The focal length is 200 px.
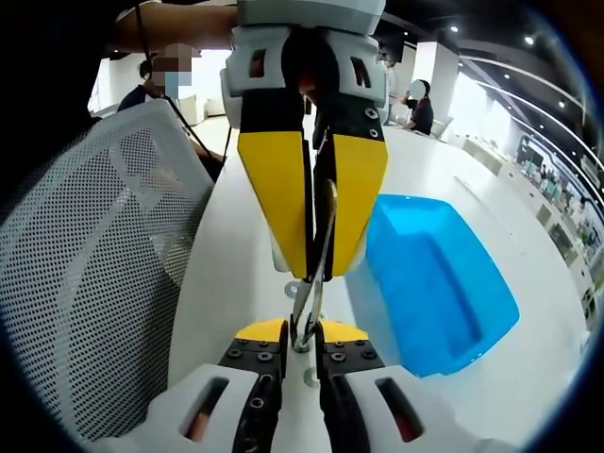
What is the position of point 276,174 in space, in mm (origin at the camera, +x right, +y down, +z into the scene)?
(-8, -17, 57)

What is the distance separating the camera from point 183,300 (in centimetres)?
13.8

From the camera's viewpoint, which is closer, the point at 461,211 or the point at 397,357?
the point at 397,357

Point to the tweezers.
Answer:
[318,286]

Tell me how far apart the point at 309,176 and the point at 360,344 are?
75 millimetres

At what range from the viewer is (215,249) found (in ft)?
0.601

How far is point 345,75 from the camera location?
6.5 centimetres

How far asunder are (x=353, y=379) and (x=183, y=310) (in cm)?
14.0

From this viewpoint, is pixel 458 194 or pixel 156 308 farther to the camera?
pixel 458 194

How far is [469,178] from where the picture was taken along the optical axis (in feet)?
1.477

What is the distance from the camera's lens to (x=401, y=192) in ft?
1.005

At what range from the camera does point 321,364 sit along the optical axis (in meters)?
0.071

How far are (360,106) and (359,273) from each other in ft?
0.486

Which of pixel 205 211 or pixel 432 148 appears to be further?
pixel 432 148

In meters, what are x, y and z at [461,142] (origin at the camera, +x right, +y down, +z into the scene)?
(2.355, -1.322, 2.065)

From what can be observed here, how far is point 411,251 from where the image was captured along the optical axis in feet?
0.662

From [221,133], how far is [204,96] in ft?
5.407

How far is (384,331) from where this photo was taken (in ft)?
0.449
